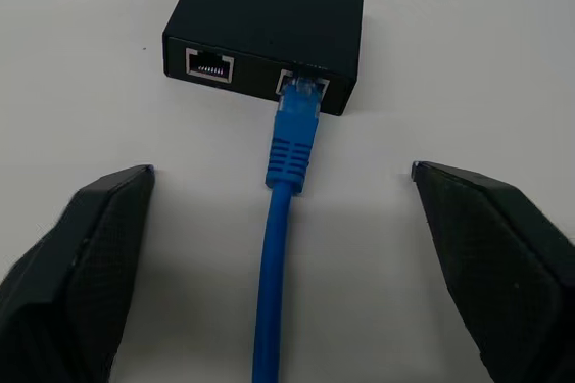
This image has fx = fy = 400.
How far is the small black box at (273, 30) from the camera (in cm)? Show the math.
True span: about 5.4 cm
Endpoints: (175, 7), (358, 50)
Span in the image = sqrt((358 - 175)^2 + (50 - 7)^2) = 188 px
Distance = focal length * true span / span in the image = 400 * 5.4 / 188 = 11.5 cm
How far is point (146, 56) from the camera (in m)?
0.13
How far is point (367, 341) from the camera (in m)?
0.09
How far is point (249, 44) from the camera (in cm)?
11.2
